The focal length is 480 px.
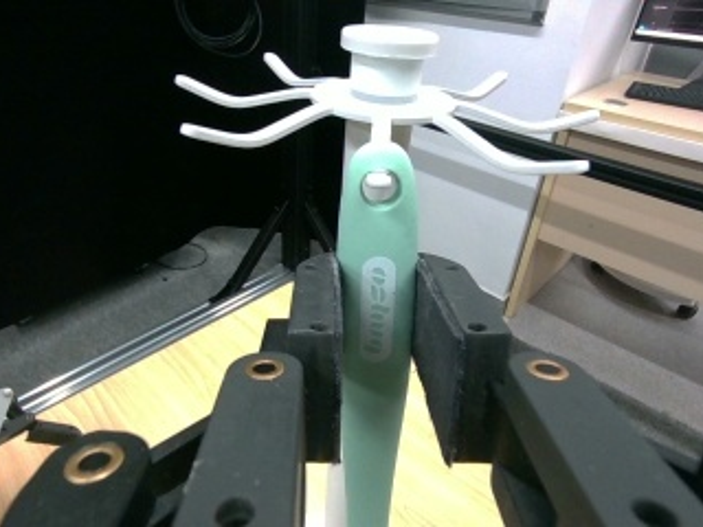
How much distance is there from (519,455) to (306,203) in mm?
1635

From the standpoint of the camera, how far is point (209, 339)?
0.641 meters

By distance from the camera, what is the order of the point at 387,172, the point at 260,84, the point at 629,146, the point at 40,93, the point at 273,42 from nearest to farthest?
1. the point at 387,172
2. the point at 40,93
3. the point at 629,146
4. the point at 273,42
5. the point at 260,84

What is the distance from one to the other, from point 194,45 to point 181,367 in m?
1.146

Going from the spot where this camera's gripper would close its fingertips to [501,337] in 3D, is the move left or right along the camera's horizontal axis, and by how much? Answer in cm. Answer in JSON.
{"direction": "right", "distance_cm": 1.8}

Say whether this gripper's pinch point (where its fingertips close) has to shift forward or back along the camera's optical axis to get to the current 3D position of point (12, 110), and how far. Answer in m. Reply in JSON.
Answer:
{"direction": "forward", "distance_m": 0.986}

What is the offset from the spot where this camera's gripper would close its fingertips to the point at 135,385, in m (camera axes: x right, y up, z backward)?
(-0.266, -0.141, -0.454)

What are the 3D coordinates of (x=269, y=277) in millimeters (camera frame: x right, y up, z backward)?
(-309, -53, -1783)

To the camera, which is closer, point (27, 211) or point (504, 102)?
point (27, 211)

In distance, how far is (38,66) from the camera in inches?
43.27

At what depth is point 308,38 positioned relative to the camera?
4.275ft

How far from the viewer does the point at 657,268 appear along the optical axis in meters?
1.342

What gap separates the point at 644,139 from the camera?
46.66 inches

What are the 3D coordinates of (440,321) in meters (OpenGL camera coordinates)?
(0.016, -0.010, -0.085)

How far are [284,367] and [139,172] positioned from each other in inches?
60.95

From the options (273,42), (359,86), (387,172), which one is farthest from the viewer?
(273,42)

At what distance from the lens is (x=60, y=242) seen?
4.404ft

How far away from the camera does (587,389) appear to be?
0.065 metres

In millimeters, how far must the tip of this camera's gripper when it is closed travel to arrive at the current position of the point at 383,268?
14

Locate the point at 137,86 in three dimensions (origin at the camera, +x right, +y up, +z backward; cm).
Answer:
(-60.3, 49.8, -131.7)

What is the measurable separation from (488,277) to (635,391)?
1.835 ft

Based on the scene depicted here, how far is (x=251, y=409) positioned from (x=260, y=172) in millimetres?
1869

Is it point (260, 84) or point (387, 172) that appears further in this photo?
point (260, 84)

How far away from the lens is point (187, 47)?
4.543 feet

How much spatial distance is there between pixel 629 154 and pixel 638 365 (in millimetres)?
743

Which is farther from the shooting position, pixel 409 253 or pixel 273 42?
pixel 273 42

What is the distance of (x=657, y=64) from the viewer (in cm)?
177.0
